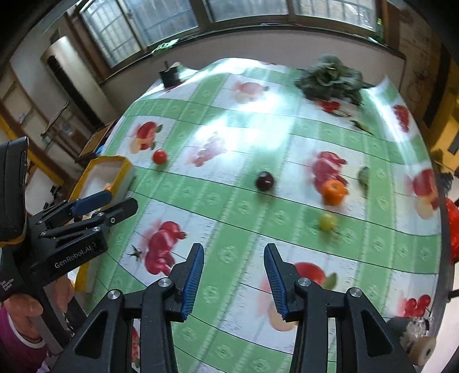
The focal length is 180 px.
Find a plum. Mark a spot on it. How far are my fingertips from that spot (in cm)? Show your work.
Where the fingertips would meet: pixel (232, 252), depth ≈ 12.9 cm
Plum: pixel (264, 180), depth ≈ 23.8 cm
Forward = object depth − fingertip depth = 23.8 − 12.9 = 10.9 cm
Right of the fingertips ≈ 4.5 cm
Down from the fingertips ≈ -6.8 cm
Total distance = √(forward² + right² + down²) = √(10.9² + 4.5² + (-6.8)²) = 13.6 cm
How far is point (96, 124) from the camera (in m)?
1.337
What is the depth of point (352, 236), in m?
0.193
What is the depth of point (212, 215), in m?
0.257
